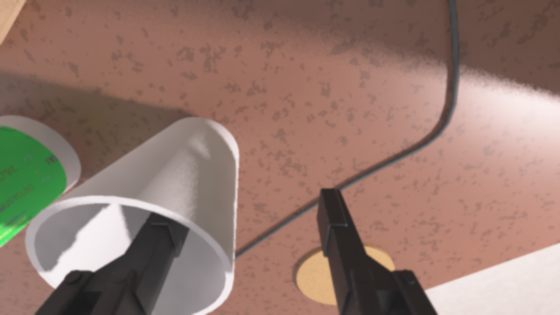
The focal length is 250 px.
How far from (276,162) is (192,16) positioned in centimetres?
10.9

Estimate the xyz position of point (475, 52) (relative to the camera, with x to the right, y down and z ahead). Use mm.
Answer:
(119, -64, 152)

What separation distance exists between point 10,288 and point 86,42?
31.1 cm

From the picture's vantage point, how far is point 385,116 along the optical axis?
173 millimetres

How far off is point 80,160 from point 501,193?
341mm

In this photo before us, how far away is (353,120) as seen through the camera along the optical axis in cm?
17.5

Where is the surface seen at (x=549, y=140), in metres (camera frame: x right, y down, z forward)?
(0.198, -0.013, 0.183)

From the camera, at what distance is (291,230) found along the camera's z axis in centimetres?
23.1

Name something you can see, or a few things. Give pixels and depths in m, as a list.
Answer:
- cup (164,185): 0.095 m

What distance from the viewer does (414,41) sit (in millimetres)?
149

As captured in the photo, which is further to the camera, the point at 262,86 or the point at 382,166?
the point at 382,166

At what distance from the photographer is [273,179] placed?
0.201 m

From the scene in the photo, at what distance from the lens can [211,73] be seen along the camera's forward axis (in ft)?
0.520

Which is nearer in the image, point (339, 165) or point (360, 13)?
point (360, 13)

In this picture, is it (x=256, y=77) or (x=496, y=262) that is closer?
(x=256, y=77)

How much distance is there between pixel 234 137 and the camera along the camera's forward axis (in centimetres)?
18.2

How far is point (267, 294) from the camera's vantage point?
11.15 inches

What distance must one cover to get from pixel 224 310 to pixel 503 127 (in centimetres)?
32.9
